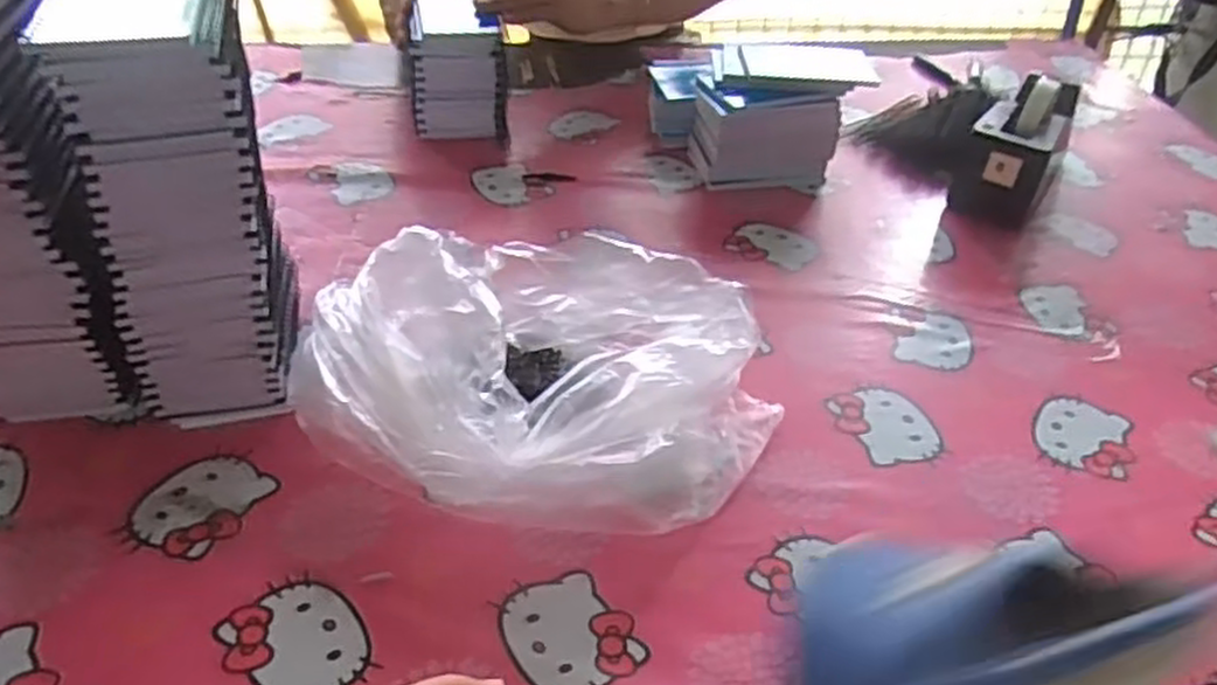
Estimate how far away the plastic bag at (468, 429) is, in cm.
61.3
